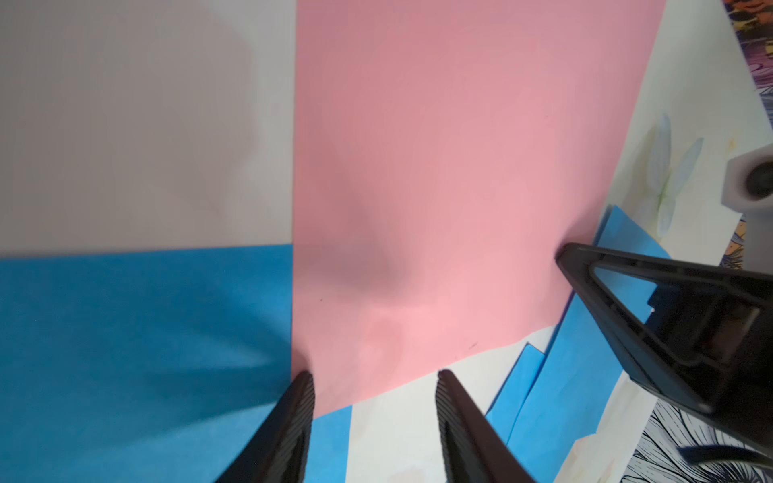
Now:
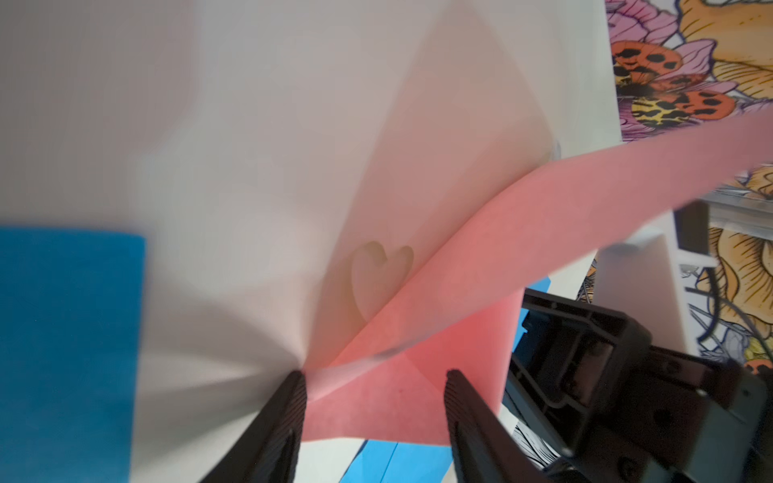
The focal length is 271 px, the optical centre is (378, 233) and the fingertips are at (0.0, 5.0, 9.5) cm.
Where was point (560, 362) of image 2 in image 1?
[693, 326]
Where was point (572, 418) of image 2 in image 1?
[709, 376]
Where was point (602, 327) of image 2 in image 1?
[745, 290]
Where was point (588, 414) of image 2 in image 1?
[729, 372]
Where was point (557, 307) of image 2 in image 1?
[685, 272]
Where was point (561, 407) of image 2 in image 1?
[695, 366]
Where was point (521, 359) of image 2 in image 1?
[648, 325]
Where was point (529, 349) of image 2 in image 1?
[658, 318]
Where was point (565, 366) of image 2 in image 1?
[699, 329]
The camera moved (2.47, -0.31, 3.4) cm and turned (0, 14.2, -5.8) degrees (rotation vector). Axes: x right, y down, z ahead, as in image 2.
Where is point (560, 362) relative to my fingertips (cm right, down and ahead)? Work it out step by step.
Match in image 1: (693, 326)
Lens distortion: small
Without the rotation = (693, 326) rotated by (0, -14.2, 5.8) degrees = (561, 330)
Disparity in y = 330 - 362 = -32 px
Pixels from centre = 330 - 233 = 97 px
Depth = (focal length * move down - pixels from centre * move ahead) / disparity = (271 * (-0.31) - 97 * 3.4) / (-32) = (-84.01 - 329.8) / (-32) = -413.81 / (-32) = 12.9 cm
Right of the camera: about 8.7 cm
Down from the camera: about 5.8 cm
From the fingertips = (right, down, depth) - fingertips = (8.7, 5.8, 12.9) - (0.0, 5.0, 9.5) = (8.7, 0.8, 3.4) cm
Would the fingertips close on that exact spot? no
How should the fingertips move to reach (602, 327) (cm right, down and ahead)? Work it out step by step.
Match in image 1: (745, 290)
Lens distortion: small, but non-square pixels can throw off triangulation
Depth: about 13.3 cm
Right of the camera: about 11.0 cm
Down from the camera: about 4.3 cm
From the fingertips = (right, down, depth) - fingertips = (11.0, 4.3, 13.3) - (0.0, 5.0, 9.5) = (11.0, -0.7, 3.8) cm
Would the fingertips close on that exact spot? no
